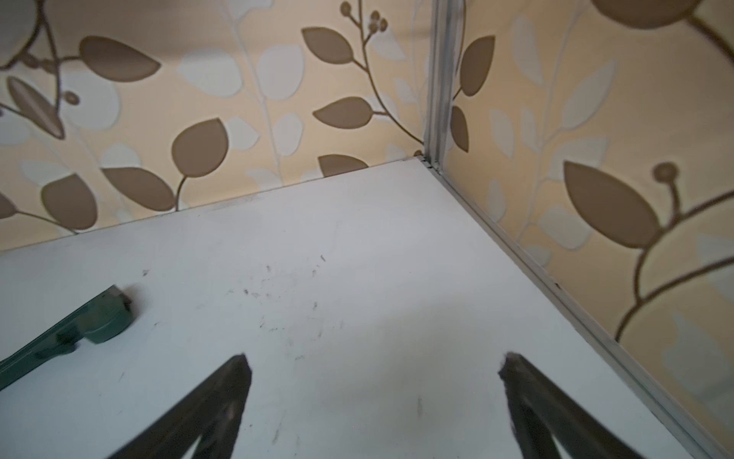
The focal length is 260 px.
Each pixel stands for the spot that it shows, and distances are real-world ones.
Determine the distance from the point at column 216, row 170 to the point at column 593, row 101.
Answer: approx 21.5 inches
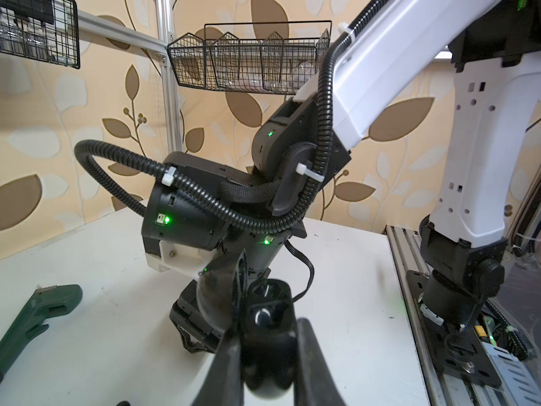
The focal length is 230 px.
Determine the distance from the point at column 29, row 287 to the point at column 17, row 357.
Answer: approx 5.5 inches
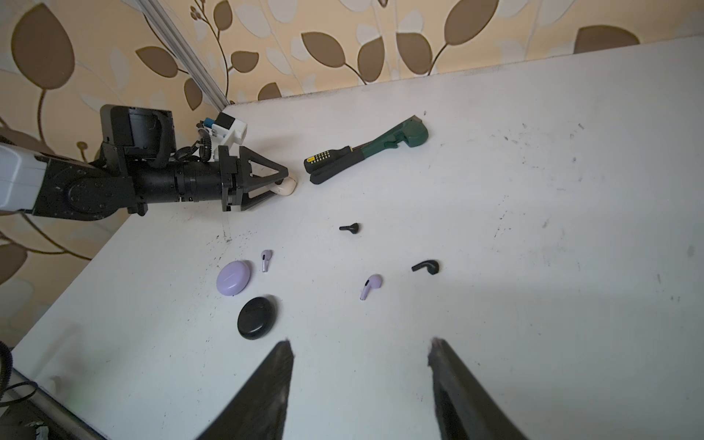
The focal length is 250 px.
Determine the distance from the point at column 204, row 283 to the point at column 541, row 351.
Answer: approx 17.7 inches
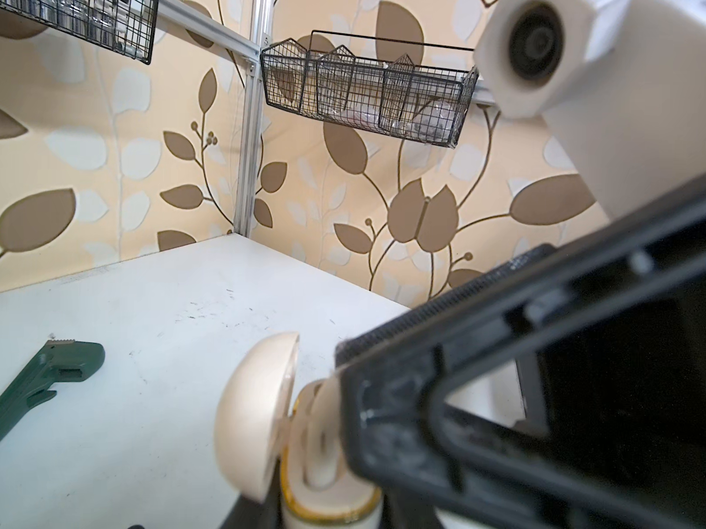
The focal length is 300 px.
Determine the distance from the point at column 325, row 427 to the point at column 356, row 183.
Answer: approx 26.2 inches
